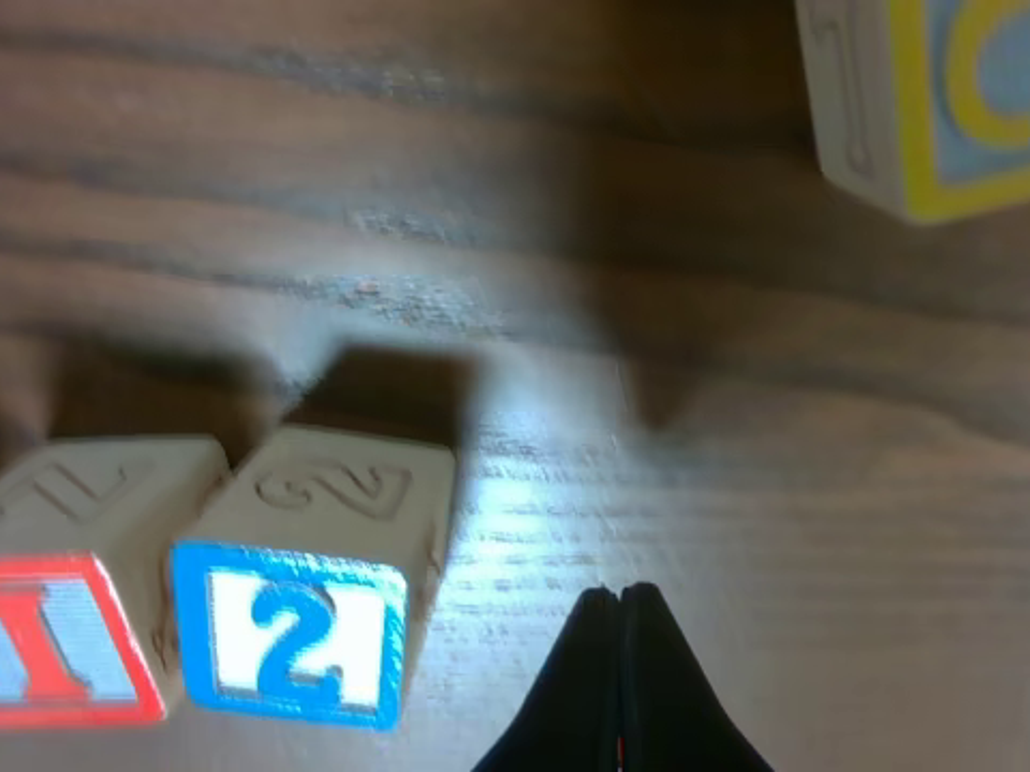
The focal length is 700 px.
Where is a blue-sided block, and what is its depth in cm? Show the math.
Location: (295, 618)
Edges: (179, 621), (405, 649)
Span in the image = √((405 - 179)² + (649 - 621)²) = 228 px
Real span ≈ 2.9 cm
Distance from the camera = focal length × real span / span in the image = 700 × 2.9 / 228 = 8.9 cm
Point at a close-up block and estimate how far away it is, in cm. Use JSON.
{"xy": [50, 599], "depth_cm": 8.7}
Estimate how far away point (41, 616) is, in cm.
8.8
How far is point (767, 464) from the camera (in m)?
0.114
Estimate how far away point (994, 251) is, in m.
0.100
